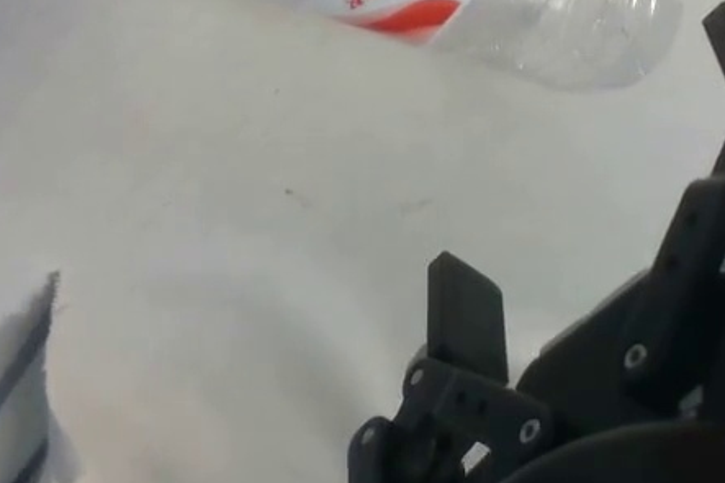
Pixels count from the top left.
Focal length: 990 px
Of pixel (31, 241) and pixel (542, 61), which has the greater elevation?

pixel (542, 61)

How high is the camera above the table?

~28.2 cm

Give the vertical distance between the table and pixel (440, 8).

~6.1 cm

